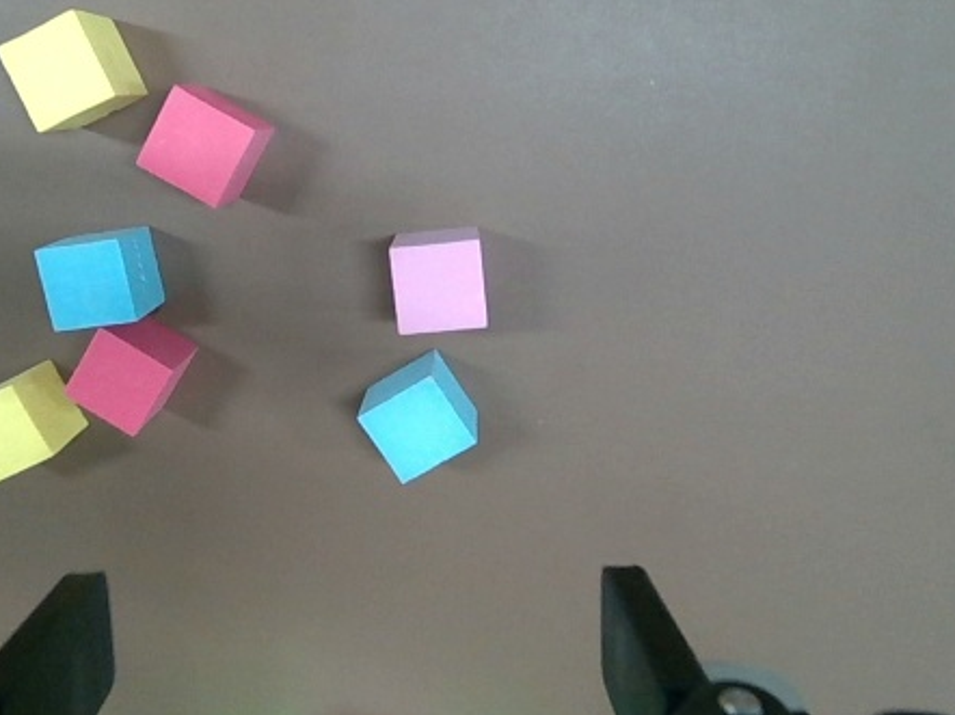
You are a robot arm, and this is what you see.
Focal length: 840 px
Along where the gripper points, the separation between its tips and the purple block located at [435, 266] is 39 centimetres.
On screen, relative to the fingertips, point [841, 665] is lower.
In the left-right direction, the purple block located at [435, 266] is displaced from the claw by 3 centimetres right.
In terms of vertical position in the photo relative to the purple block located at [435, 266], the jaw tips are further down.
